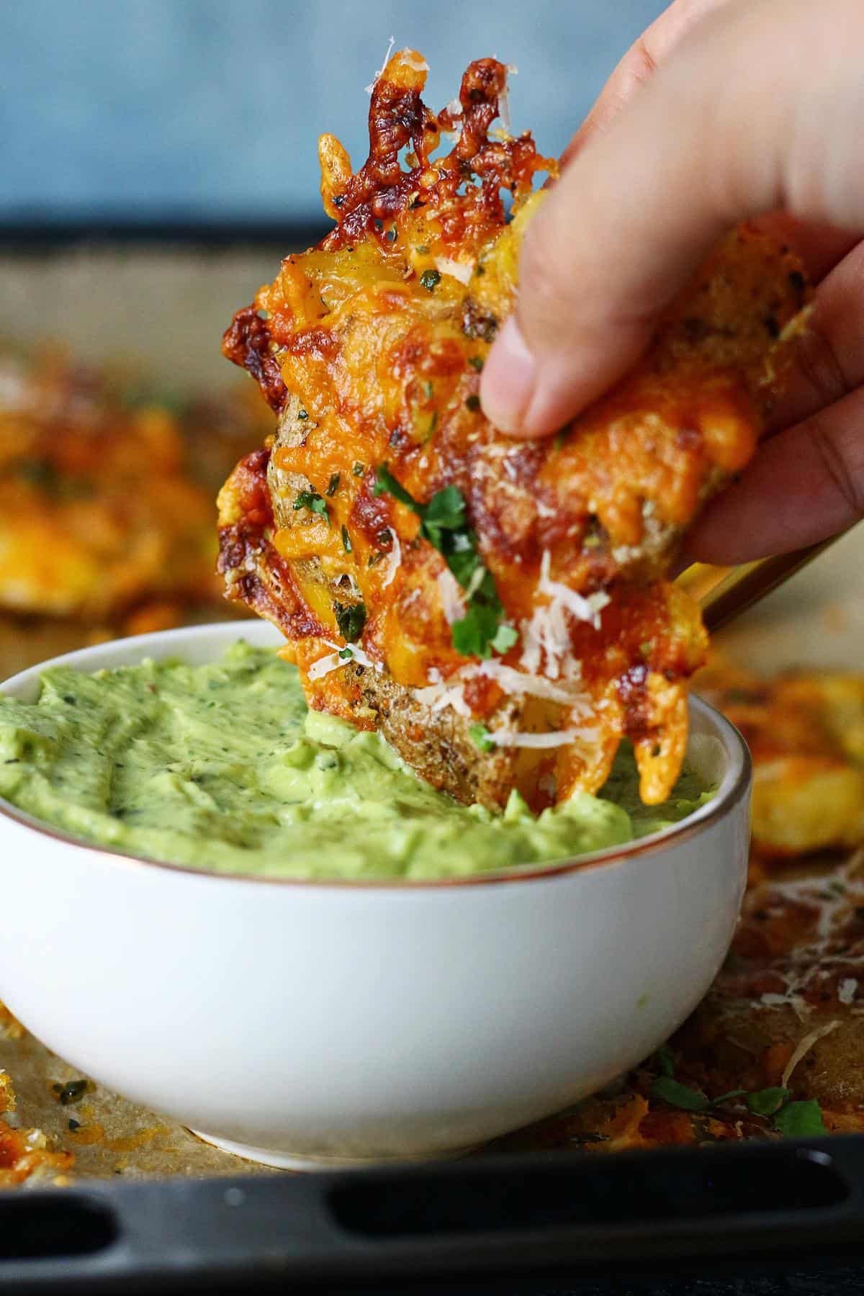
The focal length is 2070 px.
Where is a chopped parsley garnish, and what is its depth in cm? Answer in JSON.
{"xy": [461, 564], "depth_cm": 25.2}
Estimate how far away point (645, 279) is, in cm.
22.7
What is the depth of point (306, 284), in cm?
27.9
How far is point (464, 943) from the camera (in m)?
0.235
